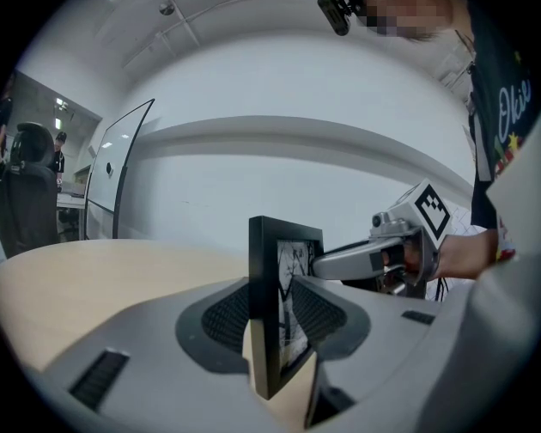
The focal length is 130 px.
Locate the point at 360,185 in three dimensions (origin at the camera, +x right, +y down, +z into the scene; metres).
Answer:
(0.491, -0.170, 0.615)

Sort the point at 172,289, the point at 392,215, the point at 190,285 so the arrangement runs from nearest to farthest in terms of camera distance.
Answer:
1. the point at 392,215
2. the point at 172,289
3. the point at 190,285

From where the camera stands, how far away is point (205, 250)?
0.656 meters

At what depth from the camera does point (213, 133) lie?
0.731 m

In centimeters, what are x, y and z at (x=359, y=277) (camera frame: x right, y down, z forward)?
(9.7, 6.8, 11.8)

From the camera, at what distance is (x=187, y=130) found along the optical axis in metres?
0.689

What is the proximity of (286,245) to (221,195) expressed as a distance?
0.710 m

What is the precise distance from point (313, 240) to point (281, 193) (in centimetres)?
56.0

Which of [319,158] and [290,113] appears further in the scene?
[319,158]

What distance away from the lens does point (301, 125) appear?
0.573 metres

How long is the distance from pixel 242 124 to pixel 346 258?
2.594 feet

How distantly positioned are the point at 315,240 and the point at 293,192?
0.554 m

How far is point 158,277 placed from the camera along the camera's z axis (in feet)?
1.009

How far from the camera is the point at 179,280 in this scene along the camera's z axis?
0.335 m

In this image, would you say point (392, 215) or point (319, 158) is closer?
point (392, 215)

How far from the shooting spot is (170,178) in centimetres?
80.7

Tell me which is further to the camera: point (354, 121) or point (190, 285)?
point (354, 121)

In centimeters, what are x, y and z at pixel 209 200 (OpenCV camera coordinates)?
(-37.0, -9.7, 74.7)

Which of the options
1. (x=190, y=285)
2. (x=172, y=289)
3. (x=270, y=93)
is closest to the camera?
(x=172, y=289)

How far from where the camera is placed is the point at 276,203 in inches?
26.86

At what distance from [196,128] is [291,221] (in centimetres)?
83.9

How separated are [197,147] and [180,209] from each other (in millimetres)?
446

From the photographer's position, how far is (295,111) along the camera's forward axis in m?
0.527
